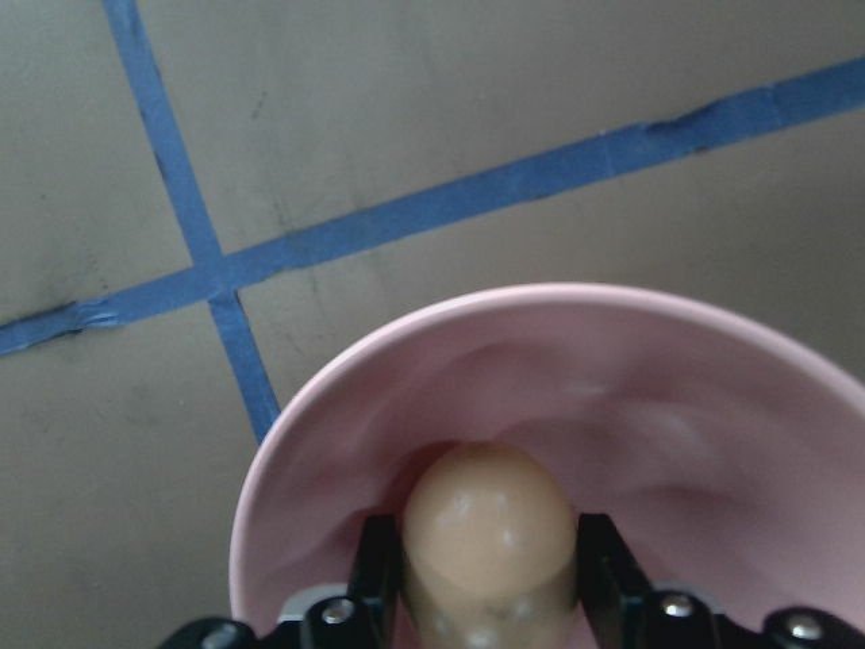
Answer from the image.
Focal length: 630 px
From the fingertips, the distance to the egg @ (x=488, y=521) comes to 31 mm.
